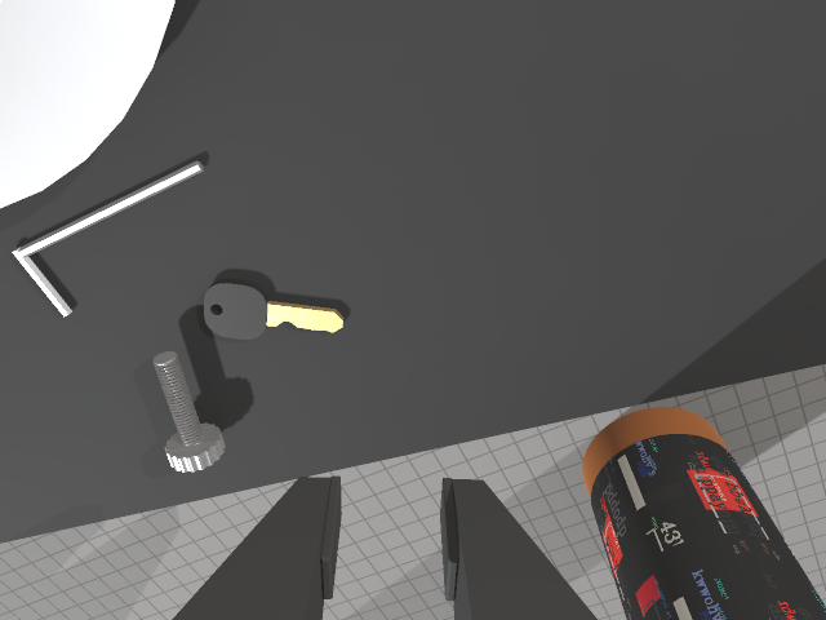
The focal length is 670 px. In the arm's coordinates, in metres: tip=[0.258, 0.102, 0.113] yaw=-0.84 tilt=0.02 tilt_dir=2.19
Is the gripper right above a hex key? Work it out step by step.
Hex key: at (93, 220)
Going straight down, the gripper lands at: (401, 286)
Gap right in the picture ≈ -0.093 m
Gap up in the picture ≈ 0.020 m
Picture right, in the arm's axes = (cos(yaw), sin(yaw)) = (cos(-0.84), sin(-0.84)) = (0.667, -0.745)
Picture up, in the arm's axes = (-sin(yaw), cos(yaw)) = (0.745, 0.667)
Move = gap right × picture right + gap up × picture up = -0.093 × (0.667, -0.745) + 0.020 × (0.745, 0.667) = (-0.047, 0.083) m
Target = tip + move = (0.258, 0.102) + (-0.047, 0.083) = (0.211, 0.185) m
Distance to move = √((-0.047)² + 0.083²) = 0.095 m
Lined up (within 0.02 m)? 0.095 ≥ 0.02, so no
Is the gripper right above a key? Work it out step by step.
Key: at (258, 311)
Going straight down, the gripper lands at: (401, 286)
Gap right in the picture ≈ -0.046 m
Gap up in the picture ≈ -0.010 m
Picture right, in the arm's axes = (cos(yaw), sin(yaw)) = (cos(-0.84), sin(-0.84)) = (0.667, -0.745)
Picture up, in the arm's axes = (-sin(yaw), cos(yaw)) = (0.745, 0.667)
Move = gap right × picture right + gap up × picture up = -0.046 × (0.667, -0.745) + (-0.010) × (0.745, 0.667) = (-0.038, 0.028) m
Target = tip + move = (0.258, 0.102) + (-0.038, 0.028) = (0.220, 0.130) m
Distance to move = √((-0.038)² + 0.028²) = 0.047 m
Lined up (within 0.02 m)? 0.047 ≥ 0.02, so no
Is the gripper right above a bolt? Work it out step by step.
Bolt: at (191, 434)
Going straight down, the gripper lands at: (401, 286)
Gap right in the picture ≈ -0.070 m
Gap up in the picture ≈ -0.053 m
Picture right, in the arm's axes = (cos(yaw), sin(yaw)) = (cos(-0.84), sin(-0.84)) = (0.667, -0.745)
Picture up, in the arm's axes = (-sin(yaw), cos(yaw)) = (0.745, 0.667)
Move = gap right × picture right + gap up × picture up = -0.070 × (0.667, -0.745) + (-0.053) × (0.745, 0.667) = (-0.086, 0.017) m
Target = tip + move = (0.258, 0.102) + (-0.086, 0.017) = (0.172, 0.119) m
Distance to move = √((-0.086)² + 0.017²) = 0.088 m
Lined up (within 0.02 m)? 0.088 ≥ 0.02, so no
